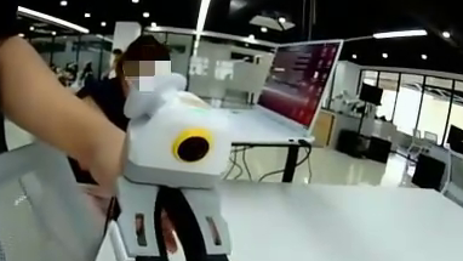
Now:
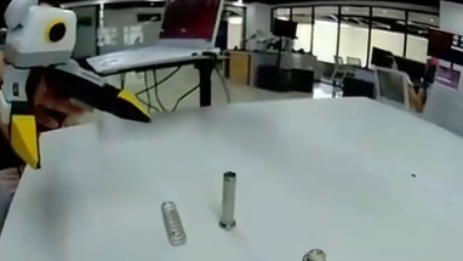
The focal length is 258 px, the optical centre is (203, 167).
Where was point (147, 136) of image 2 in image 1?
[233, 206]
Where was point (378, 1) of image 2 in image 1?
[461, 75]
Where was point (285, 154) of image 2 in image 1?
[348, 253]
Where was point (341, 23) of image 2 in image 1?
[424, 93]
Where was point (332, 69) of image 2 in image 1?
[409, 142]
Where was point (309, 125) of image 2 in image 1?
[376, 222]
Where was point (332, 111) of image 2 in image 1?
[400, 204]
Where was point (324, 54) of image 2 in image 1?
[404, 125]
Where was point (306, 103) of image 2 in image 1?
[378, 193]
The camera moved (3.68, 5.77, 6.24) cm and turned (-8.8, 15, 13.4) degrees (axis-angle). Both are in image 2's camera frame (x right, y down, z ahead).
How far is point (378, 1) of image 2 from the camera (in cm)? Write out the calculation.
In image 1: (461, 75)
Lens distortion: too large to triangulate
Depth ≈ 374.2 cm
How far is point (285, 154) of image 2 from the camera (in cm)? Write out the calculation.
In image 1: (348, 253)
Lens distortion: too large to triangulate
Depth ≈ 39.7 cm
